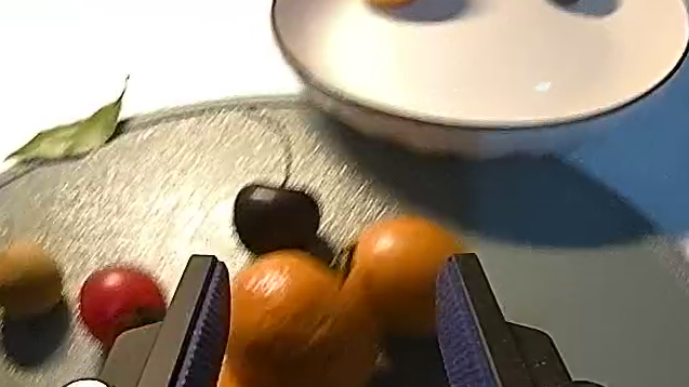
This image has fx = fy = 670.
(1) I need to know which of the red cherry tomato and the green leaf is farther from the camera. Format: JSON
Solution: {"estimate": "green leaf"}
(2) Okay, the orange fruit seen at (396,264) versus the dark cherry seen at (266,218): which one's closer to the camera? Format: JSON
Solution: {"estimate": "orange fruit"}
